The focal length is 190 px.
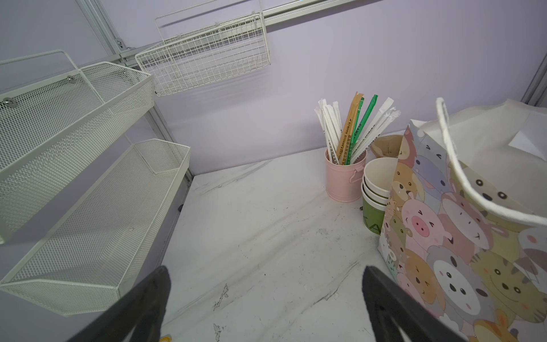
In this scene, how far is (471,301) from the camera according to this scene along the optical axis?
7.39 inches

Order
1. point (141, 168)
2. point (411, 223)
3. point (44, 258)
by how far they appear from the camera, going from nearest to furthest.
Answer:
point (411, 223)
point (44, 258)
point (141, 168)

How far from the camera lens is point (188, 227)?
0.551 meters

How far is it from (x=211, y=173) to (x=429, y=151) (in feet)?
2.123

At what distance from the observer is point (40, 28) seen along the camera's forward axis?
35.6 cm

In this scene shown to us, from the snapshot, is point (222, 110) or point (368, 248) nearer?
point (368, 248)

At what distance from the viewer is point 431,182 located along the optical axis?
0.697 feet

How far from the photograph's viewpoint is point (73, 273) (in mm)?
318

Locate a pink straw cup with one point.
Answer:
(342, 178)

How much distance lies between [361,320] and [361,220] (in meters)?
0.188

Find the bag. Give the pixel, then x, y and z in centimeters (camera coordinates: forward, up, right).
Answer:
(473, 237), at (17.4, -5.8, 18.6)

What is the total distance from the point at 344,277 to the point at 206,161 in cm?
57.8

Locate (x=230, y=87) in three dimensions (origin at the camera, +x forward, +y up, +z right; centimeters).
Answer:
(59.0, 23.2, -11.3)

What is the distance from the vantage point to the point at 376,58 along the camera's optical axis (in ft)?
1.805

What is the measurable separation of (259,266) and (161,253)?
276 millimetres

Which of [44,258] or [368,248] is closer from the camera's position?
[44,258]

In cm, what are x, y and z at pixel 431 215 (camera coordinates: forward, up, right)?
(22.2, -5.1, 18.9)

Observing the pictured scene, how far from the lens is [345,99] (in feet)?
2.019

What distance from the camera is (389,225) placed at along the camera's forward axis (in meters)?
0.319
